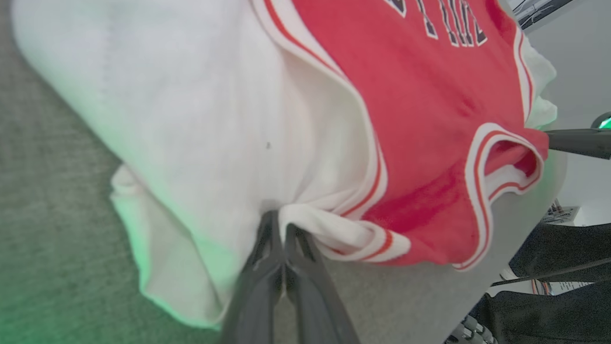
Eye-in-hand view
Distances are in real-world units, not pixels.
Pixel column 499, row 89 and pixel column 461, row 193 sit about 13.0 centimeters from each other.
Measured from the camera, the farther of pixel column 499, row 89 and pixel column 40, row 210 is pixel column 499, row 89.
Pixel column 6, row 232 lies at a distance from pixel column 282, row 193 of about 7.3 centimeters.
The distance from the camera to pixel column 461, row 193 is 17.2 centimeters.
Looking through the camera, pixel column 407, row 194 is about 15.2 centimeters away.
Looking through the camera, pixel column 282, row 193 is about 9.8 centimeters away.
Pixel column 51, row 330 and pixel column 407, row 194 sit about 14.7 centimeters from each other.
